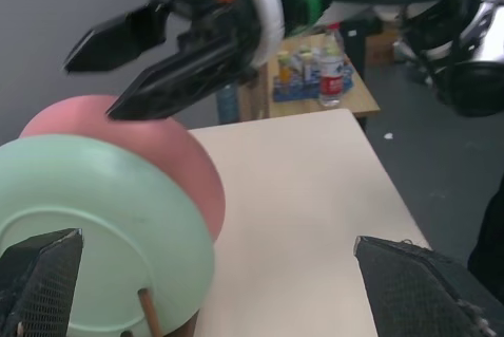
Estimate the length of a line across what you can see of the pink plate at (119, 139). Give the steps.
Physical span: about 14.0 cm
Edge pixels: (53, 104), (225, 195)
Span in pixels = sqrt((225 - 53)^2 + (195 - 104)^2) = 195 px
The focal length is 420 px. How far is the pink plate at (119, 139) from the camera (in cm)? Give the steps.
Depth = focal length * physical span / span in pixels = 420 * 14.0 / 195 = 30.2 cm
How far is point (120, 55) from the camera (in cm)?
25.7
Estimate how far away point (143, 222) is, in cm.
23.9
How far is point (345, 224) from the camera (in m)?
0.439
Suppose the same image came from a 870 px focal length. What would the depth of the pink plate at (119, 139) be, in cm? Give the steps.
Depth = focal length * physical span / span in pixels = 870 * 14.0 / 195 = 62.5 cm
